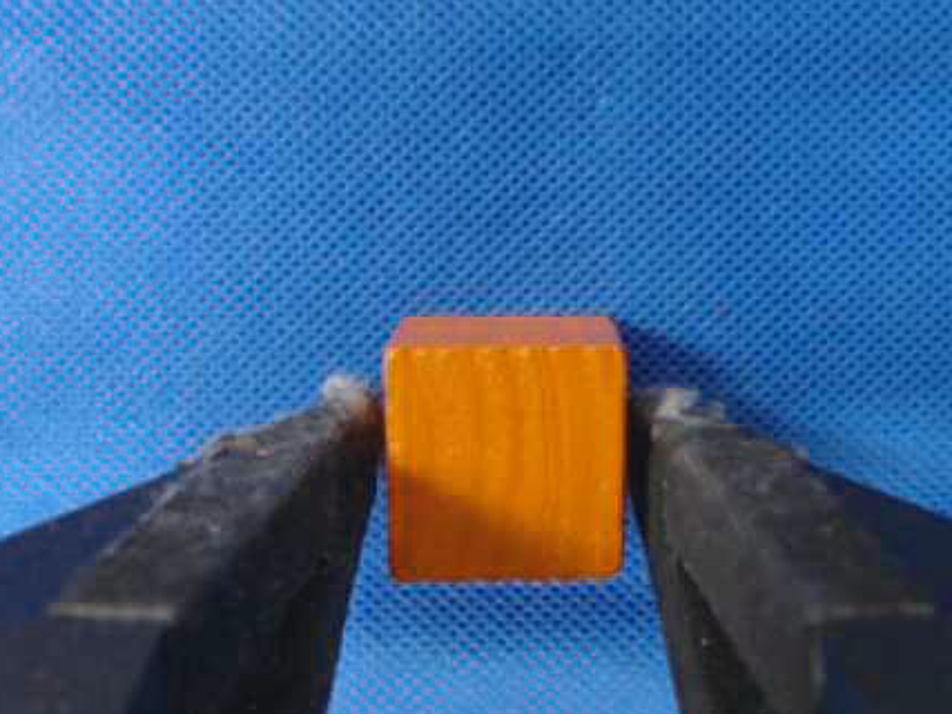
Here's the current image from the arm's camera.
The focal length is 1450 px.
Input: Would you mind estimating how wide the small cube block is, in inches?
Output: 1.1 inches
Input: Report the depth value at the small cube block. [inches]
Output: 6.5 inches
